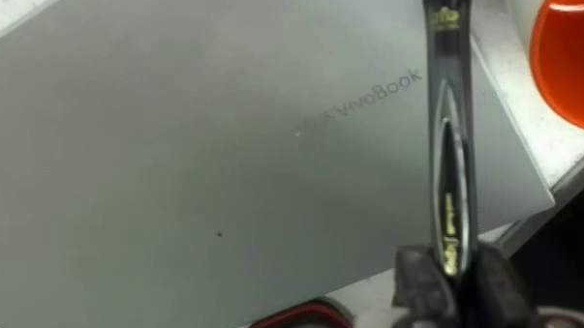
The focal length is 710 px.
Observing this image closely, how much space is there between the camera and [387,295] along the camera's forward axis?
1.525 feet

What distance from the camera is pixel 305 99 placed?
1.173ft

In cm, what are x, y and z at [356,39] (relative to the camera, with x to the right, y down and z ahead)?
(3.1, -5.8, 33.6)

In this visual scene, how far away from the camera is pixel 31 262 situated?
442 millimetres

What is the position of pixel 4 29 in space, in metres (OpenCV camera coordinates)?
(-0.141, -0.066, 0.360)

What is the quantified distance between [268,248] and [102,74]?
140 millimetres

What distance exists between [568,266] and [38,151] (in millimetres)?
322

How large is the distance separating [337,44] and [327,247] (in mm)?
135

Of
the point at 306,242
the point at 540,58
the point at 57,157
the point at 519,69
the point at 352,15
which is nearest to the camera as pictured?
the point at 540,58

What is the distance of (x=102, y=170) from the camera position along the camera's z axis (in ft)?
1.290

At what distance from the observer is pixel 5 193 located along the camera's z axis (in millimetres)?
409

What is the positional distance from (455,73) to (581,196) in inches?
10.66

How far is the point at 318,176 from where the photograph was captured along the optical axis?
1.271 ft

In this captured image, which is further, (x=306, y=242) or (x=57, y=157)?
(x=306, y=242)

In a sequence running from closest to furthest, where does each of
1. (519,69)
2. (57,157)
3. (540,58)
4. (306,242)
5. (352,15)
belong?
1. (540,58)
2. (352,15)
3. (519,69)
4. (57,157)
5. (306,242)

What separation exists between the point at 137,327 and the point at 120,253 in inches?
2.80

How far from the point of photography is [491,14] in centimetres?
34.2

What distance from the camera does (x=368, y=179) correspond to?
0.387 m

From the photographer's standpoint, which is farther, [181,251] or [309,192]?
[181,251]

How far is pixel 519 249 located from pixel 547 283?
0.038 metres

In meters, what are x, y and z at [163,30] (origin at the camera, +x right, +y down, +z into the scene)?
(-0.060, -0.062, 0.339)

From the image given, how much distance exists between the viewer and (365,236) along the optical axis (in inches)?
16.29
